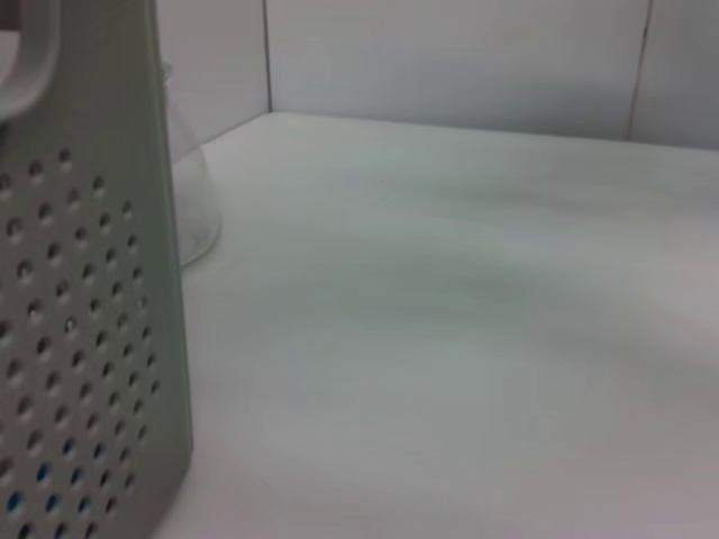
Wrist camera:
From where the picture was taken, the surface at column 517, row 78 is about 714 mm away.
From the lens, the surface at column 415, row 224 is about 499 mm away.
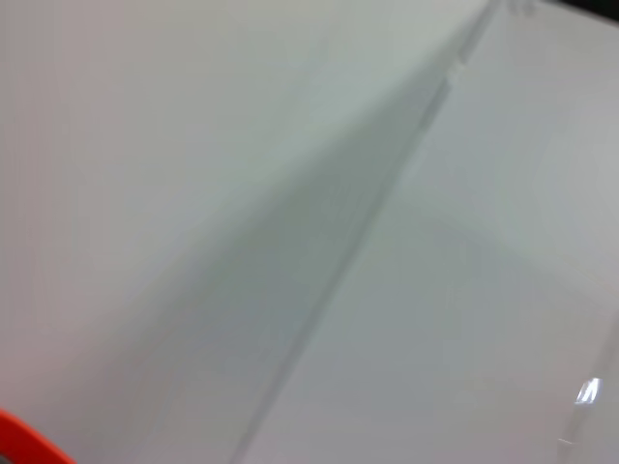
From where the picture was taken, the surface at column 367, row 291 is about 935 mm away.
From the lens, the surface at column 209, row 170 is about 548 mm away.
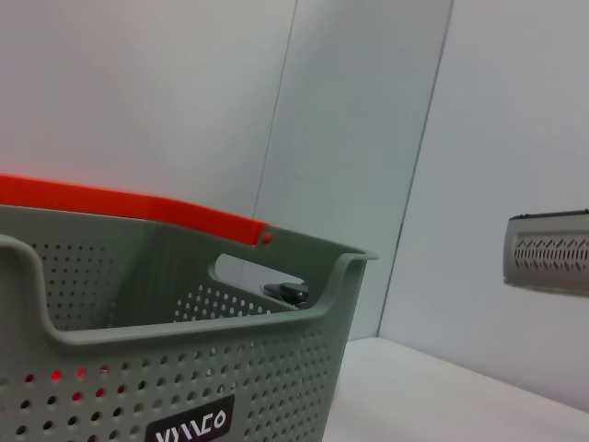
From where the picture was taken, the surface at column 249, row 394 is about 313 mm away.
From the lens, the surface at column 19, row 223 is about 447 mm away.
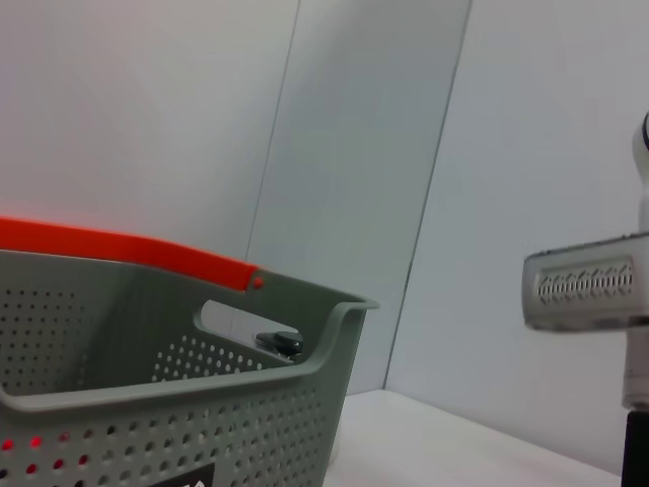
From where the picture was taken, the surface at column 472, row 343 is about 935 mm away.
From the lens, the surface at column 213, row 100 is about 593 mm away.
